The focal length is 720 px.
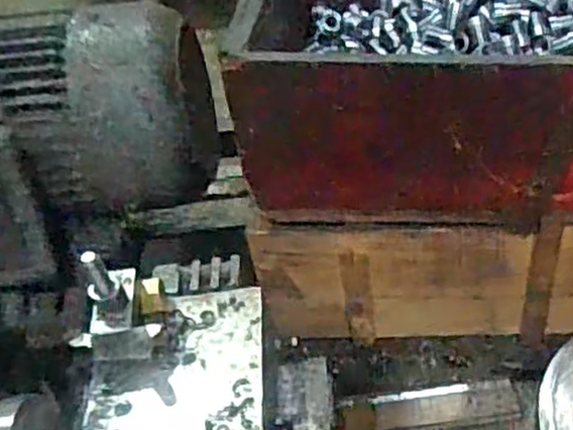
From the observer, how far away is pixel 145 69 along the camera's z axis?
2.175 feet

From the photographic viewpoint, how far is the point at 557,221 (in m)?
0.576

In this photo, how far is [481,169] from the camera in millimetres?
557

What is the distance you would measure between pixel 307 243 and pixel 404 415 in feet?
0.602

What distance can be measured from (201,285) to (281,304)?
0.452 feet

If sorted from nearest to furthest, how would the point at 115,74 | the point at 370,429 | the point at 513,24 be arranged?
the point at 370,429 < the point at 513,24 < the point at 115,74

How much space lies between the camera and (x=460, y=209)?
59.0 centimetres

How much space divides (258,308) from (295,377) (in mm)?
61

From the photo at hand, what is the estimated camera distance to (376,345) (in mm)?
719

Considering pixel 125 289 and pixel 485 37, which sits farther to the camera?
pixel 485 37

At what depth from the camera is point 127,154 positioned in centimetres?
67.6

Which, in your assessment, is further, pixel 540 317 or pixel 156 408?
pixel 540 317

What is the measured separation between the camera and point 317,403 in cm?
53.2

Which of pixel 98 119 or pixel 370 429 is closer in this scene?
pixel 370 429

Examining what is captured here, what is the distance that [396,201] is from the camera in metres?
0.597

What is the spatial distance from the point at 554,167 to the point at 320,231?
0.209 metres

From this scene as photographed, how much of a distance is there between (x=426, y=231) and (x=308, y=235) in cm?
10.5

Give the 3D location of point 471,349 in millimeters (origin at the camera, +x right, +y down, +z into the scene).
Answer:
(185, 136, 706)

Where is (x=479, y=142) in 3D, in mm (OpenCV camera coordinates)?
(147, -56, 541)

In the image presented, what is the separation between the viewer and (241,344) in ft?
1.665

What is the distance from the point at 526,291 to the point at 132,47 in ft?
1.351

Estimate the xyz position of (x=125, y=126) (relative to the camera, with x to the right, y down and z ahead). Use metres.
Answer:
(-0.135, -0.076, 0.667)

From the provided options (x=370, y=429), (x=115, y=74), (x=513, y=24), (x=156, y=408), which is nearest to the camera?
(x=156, y=408)
